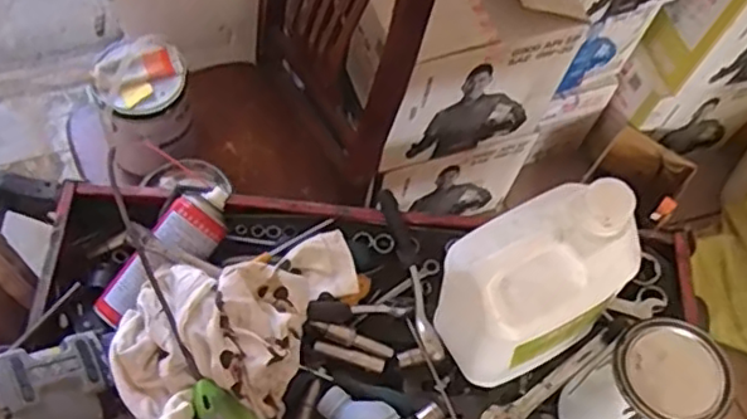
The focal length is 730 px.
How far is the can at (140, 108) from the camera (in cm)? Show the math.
Edge pixels: (138, 37), (138, 181)
Actual span ≈ 23.9 cm
Span in pixels = 181 - 37 = 144 px
Distance from the camera = focal length × actual span / span in pixels = 730 × 23.9 / 144 = 121.2 cm
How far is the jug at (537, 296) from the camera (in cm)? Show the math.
Edge pixels: (438, 335), (637, 225)
Actual span ≈ 21.0 cm
Span in pixels = √((637 - 438)² + (335 - 225)²) = 227 px
Distance from the camera = focal length × actual span / span in pixels = 730 × 21.0 / 227 = 67.5 cm
